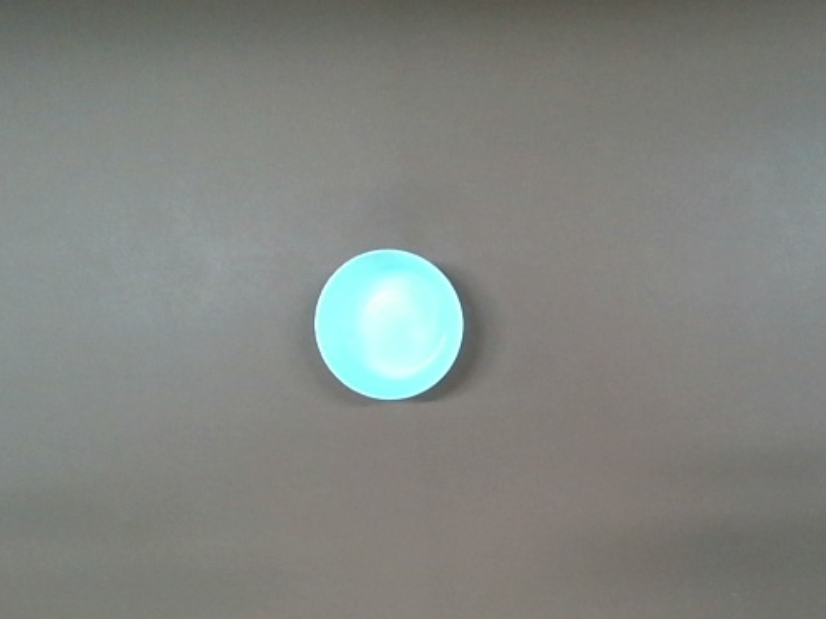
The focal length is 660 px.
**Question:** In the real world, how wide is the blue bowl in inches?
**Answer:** I'd put it at 4.8 in.

